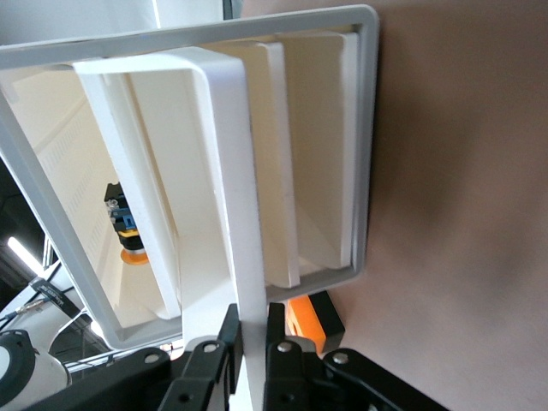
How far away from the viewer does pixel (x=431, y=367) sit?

About 11.9 in.

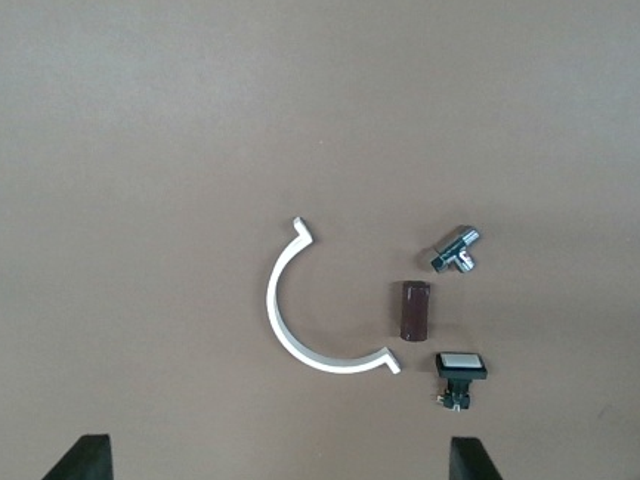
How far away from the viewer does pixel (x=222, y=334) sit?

About 25.2 in.

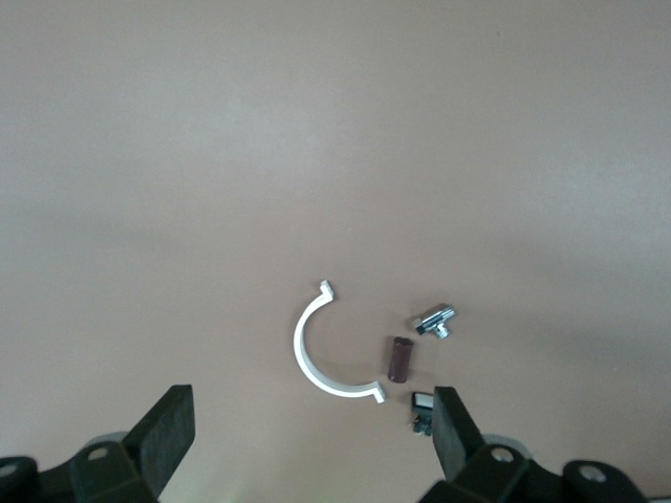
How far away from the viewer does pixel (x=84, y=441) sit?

About 27.8 in.

